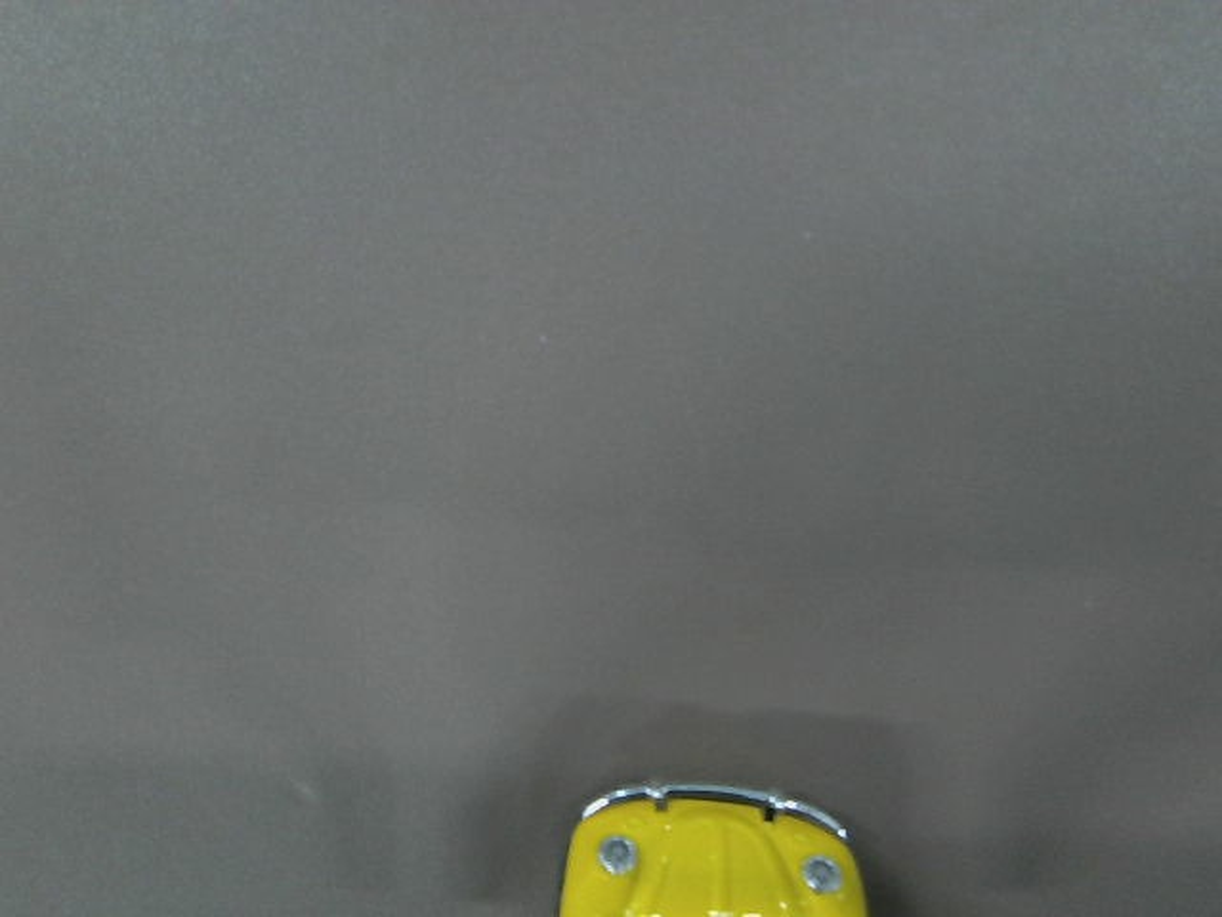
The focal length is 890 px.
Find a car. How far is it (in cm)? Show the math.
Position in the image: (711, 866)
Endpoints: (568, 850), (852, 850)
Span in pixels = 852 − 568 = 284 px
Actual span ≈ 4.8 cm
Depth = focal length × actual span / span in pixels = 890 × 4.8 / 284 = 15.0 cm
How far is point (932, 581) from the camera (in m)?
0.161
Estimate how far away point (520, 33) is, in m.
0.151
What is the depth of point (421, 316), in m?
0.154
